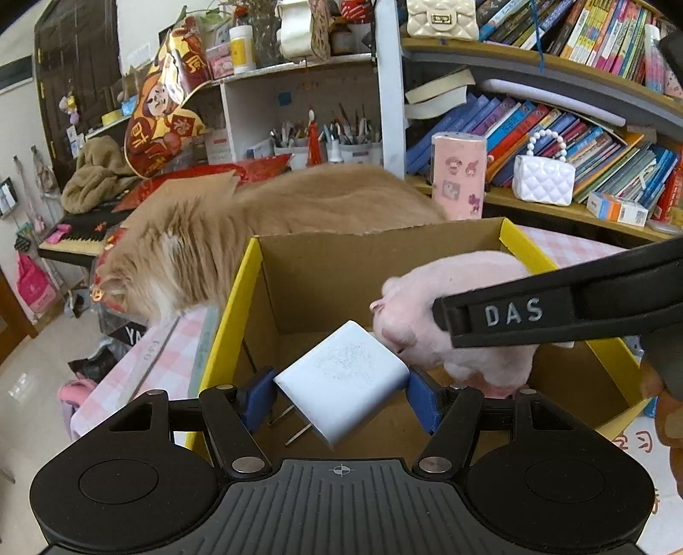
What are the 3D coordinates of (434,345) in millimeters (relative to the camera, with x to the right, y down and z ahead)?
(49, 27, 166)

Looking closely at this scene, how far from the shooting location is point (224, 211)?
1.217 feet

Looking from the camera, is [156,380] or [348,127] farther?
[348,127]

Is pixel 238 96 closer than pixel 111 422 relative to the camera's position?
No

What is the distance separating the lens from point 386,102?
477 millimetres

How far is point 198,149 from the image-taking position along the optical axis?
0.809m

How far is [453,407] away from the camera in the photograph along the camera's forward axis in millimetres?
86

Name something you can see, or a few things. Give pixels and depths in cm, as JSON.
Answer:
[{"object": "cardboard box", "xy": [239, 308], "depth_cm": 20.1}]

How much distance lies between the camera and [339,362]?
13.7cm

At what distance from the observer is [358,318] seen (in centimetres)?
31.9

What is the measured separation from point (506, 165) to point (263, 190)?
0.457 metres

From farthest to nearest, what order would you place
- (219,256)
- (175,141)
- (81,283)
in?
(81,283) → (175,141) → (219,256)

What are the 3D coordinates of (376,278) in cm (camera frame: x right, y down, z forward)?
(3.0, -1.5, 29.3)

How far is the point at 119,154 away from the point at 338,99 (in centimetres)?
77.0

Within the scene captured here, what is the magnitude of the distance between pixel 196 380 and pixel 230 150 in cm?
62.7

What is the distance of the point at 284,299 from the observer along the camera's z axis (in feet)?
0.982

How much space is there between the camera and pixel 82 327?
59.52 inches

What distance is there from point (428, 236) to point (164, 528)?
27.4 centimetres
